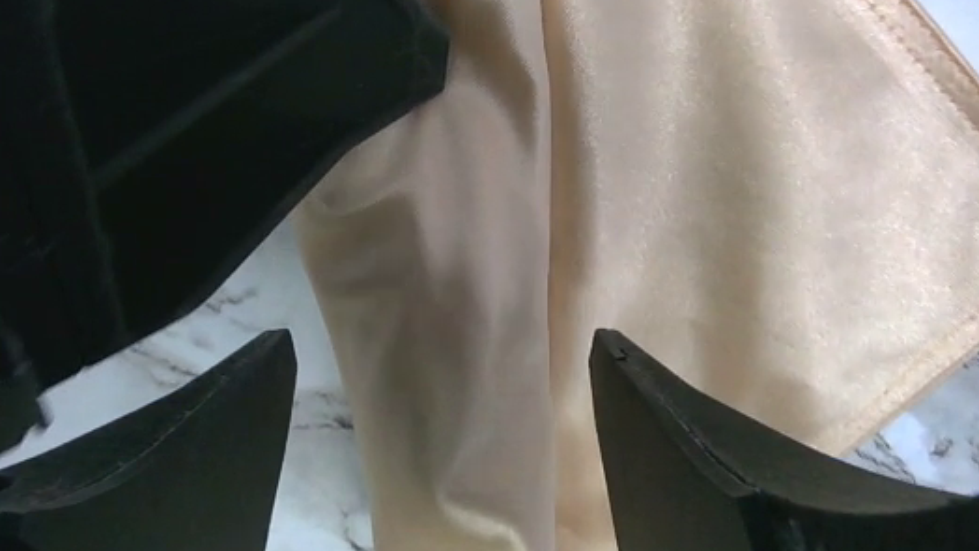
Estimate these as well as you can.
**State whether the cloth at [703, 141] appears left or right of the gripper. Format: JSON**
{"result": "right"}

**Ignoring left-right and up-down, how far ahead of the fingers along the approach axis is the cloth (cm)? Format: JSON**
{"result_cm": 3.9}

